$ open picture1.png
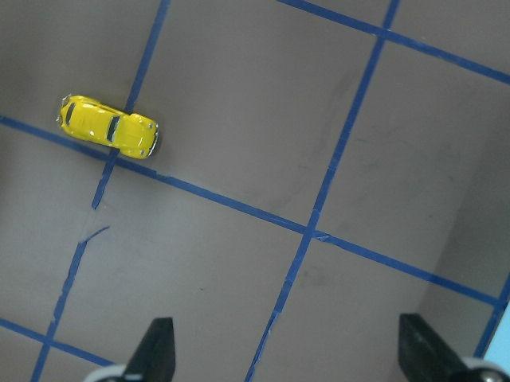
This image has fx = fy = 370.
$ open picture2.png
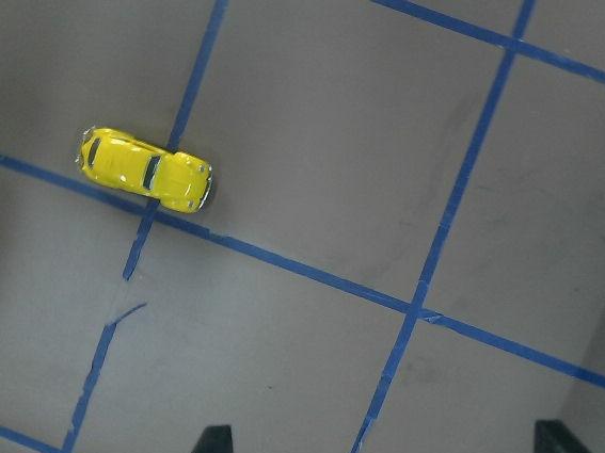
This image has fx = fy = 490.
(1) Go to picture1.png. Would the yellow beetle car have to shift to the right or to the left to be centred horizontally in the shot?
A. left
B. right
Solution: B.
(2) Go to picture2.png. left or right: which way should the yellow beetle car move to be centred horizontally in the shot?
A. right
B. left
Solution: A.
